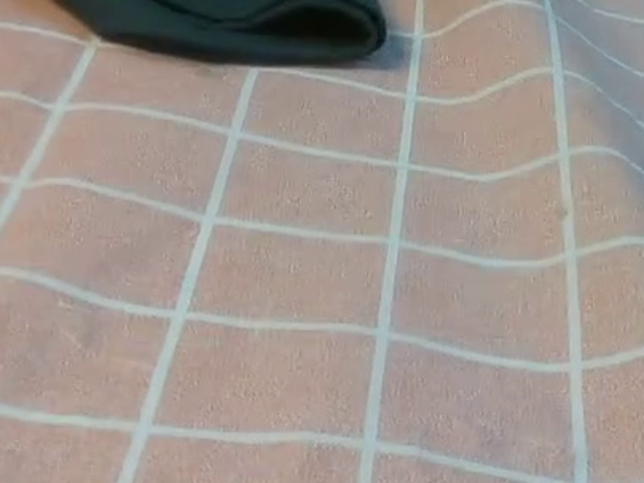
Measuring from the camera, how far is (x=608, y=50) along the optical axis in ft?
1.54

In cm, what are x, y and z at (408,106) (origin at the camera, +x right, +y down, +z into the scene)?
(2.6, -4.1, 43.2)

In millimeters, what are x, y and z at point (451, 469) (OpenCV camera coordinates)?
(28, 49, 308)

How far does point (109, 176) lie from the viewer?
38.5 cm

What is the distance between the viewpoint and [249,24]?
0.45m

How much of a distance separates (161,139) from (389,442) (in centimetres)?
12.6

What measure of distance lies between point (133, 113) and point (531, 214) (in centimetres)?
11.4

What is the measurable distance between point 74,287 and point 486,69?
15.6 centimetres

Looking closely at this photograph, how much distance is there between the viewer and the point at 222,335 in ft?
1.11

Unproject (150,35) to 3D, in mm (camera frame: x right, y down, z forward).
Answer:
(-50, -61, 436)

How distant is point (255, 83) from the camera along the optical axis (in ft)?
1.41

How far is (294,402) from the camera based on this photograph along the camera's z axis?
322mm

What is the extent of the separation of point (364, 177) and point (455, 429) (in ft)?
0.33

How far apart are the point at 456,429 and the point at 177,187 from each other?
0.353 feet

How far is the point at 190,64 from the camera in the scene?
0.43 metres

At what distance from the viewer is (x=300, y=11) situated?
44.5 centimetres

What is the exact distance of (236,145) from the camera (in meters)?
0.40

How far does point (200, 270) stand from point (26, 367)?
0.05m
